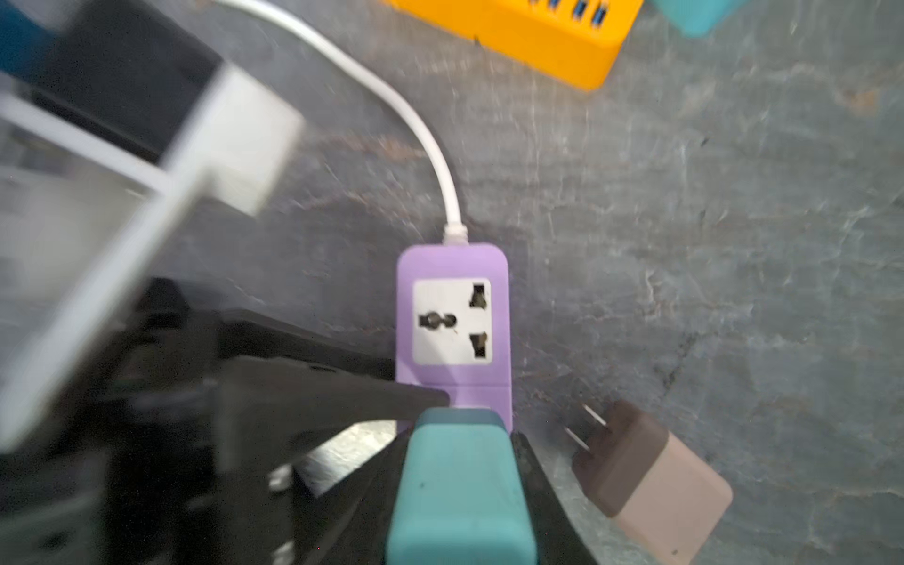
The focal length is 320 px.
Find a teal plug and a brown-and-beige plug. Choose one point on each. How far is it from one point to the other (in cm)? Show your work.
Teal plug: pixel (460, 488), depth ≈ 6.0 cm
Brown-and-beige plug: pixel (646, 479), depth ≈ 12.4 cm
Gap in the image plane ≈ 8.3 cm
Depth gap = 12.4 − 6.0 = 6.4 cm
Total distance = √(gap in the image plane² + depth gap²) = √(8.3² + 6.4²) = 10.5 cm
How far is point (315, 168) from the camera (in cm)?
18.3
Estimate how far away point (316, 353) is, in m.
0.129
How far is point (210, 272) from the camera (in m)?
0.182
